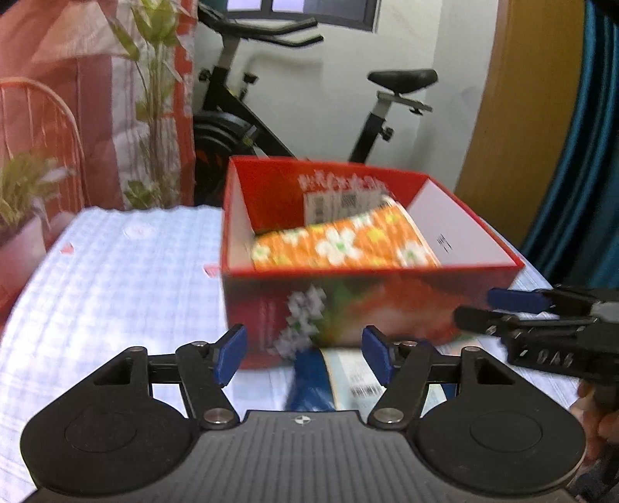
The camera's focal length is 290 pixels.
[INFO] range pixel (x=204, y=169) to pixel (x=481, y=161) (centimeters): 96
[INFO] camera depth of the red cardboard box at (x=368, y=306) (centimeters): 23
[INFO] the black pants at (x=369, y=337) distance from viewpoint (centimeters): Not in the image
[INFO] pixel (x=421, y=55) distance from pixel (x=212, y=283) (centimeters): 126
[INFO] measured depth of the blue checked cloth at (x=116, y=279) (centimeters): 33
